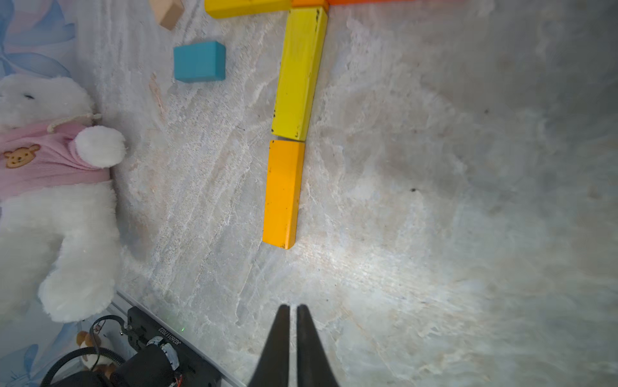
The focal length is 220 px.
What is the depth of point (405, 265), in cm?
17.0
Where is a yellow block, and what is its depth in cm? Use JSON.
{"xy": [305, 30], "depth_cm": 16.6}
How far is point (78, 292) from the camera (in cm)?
24.4
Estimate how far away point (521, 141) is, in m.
0.133
